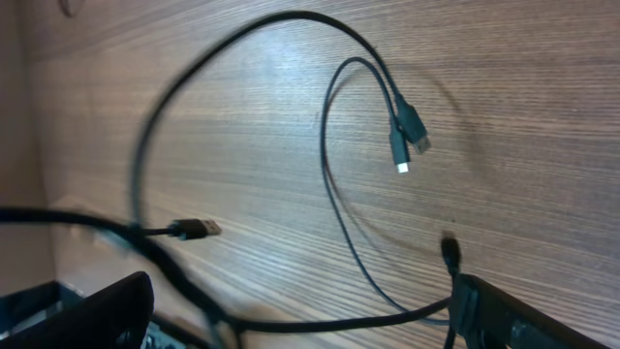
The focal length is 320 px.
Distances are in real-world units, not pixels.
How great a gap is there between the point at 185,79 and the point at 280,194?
0.212m

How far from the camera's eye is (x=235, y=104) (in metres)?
0.390

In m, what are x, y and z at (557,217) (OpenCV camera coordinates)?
(0.196, 0.034, 0.243)

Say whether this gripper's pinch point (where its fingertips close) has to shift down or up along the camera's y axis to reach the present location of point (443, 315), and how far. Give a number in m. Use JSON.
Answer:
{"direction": "down", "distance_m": 0.102}

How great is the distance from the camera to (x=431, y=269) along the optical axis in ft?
0.980

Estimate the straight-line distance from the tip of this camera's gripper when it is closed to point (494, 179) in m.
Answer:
0.231

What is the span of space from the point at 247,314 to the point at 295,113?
0.944 ft

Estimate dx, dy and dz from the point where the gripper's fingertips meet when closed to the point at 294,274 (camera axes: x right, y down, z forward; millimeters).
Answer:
(-16, 89, 290)

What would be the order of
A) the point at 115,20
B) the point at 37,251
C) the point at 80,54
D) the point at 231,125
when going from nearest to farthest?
the point at 231,125, the point at 115,20, the point at 80,54, the point at 37,251

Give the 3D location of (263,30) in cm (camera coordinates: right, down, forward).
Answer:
(-5.0, -16.2, 35.4)

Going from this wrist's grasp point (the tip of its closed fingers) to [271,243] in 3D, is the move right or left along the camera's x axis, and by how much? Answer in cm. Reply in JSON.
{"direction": "left", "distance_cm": 4.4}

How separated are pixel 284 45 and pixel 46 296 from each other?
191.8 centimetres

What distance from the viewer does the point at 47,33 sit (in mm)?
603

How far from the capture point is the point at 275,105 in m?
0.360

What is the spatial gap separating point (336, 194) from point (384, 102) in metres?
0.107

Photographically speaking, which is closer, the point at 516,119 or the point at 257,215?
the point at 516,119

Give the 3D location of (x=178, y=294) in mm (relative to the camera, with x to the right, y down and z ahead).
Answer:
(-211, 199, 515)

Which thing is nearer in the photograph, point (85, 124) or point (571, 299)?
point (571, 299)

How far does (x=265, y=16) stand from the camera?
0.349 meters

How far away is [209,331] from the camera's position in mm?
490

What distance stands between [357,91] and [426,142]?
0.082 meters

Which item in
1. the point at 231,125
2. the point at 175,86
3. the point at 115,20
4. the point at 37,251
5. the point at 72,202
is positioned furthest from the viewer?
the point at 37,251

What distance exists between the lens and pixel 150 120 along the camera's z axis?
1.578 ft

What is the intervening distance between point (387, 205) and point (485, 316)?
0.768 ft

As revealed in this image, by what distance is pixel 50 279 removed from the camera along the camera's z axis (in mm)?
771

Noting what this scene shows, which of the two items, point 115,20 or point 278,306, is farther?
point 115,20

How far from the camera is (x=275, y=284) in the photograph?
0.402 meters
